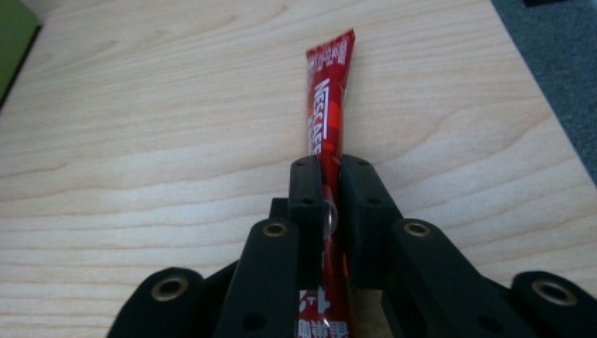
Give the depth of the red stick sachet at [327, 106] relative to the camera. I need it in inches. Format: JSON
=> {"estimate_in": 4.4}
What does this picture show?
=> A black gripper is positioned around a slim red Nescafé stick packet on a light wood-grain surface.
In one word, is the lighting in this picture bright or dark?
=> Bright
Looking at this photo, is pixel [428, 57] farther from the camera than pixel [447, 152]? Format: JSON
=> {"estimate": true}
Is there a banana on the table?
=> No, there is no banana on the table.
